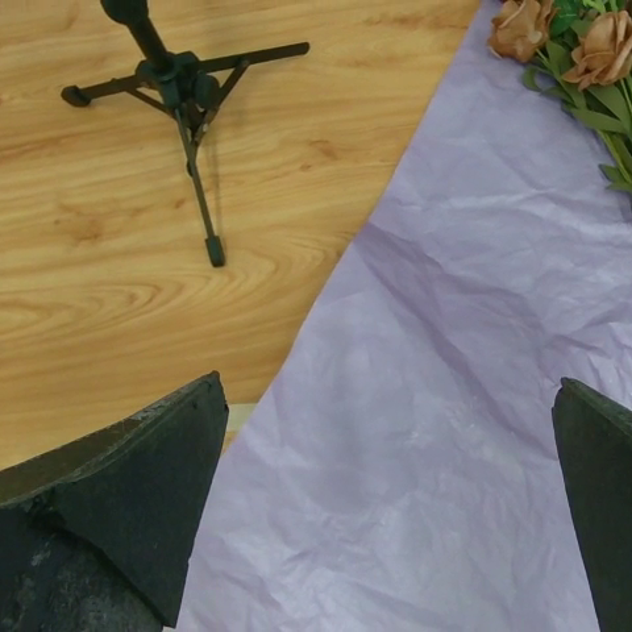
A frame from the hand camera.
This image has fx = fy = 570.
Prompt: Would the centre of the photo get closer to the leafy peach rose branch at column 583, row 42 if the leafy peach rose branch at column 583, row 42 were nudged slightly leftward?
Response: Yes.

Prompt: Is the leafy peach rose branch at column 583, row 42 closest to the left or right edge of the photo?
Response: Right.

